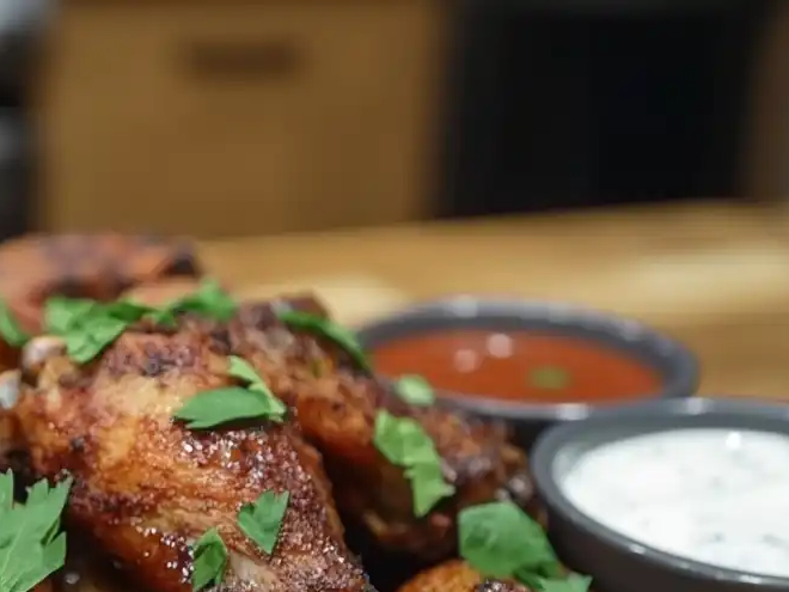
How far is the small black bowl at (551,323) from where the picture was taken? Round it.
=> 48 centimeters.
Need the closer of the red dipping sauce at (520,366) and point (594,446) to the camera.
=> Point (594,446).
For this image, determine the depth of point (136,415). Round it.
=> 33 centimeters.
